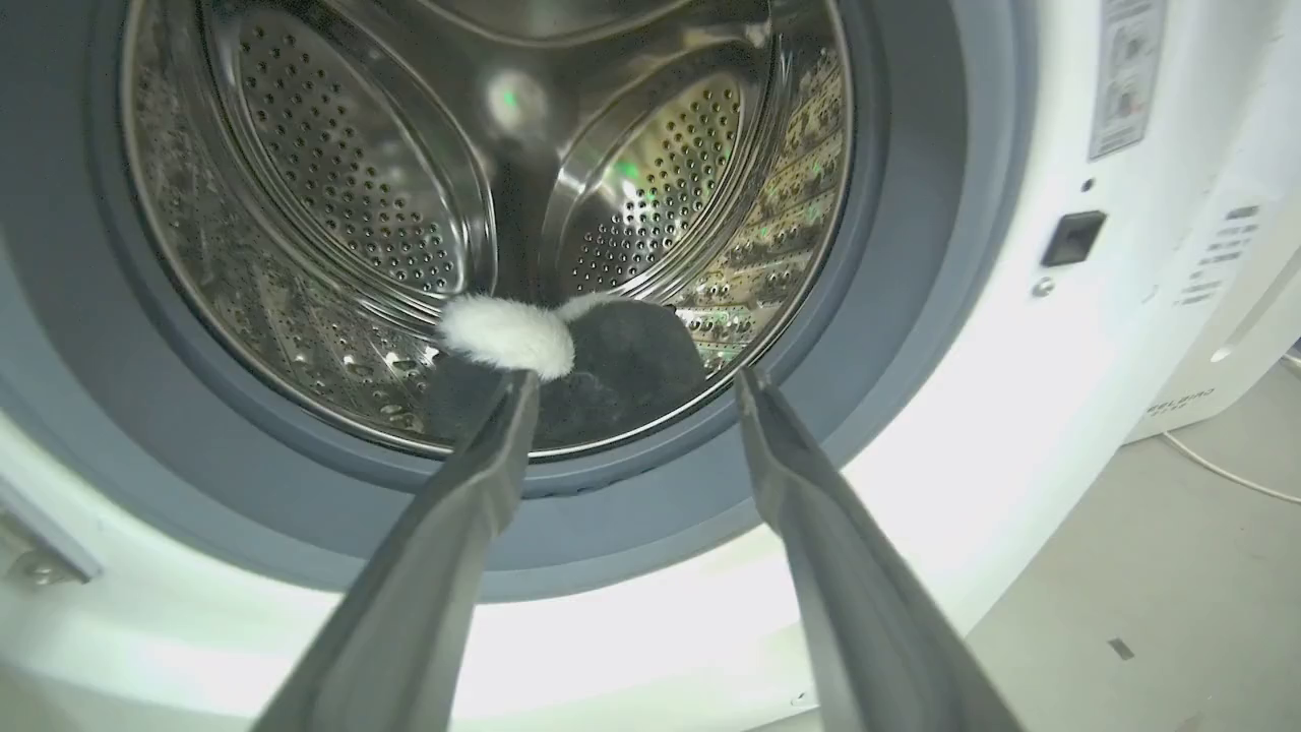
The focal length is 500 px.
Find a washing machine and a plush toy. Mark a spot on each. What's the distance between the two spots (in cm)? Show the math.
Washing machine: pixel (915, 186), depth ~ 18.9 cm
Plush toy: pixel (607, 349), depth ~ 36.9 cm
Gap across the image ~ 14.6 cm
Depth gap = 36.9 - 18.9 = 18.0 cm
Distance = sqrt(gap across the image**2 + depth gap**2) = sqrt(14.6**2 + 18.0**2) = 23.2 cm
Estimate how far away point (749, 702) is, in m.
0.380
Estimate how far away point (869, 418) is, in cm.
23.2
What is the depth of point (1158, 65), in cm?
15.9
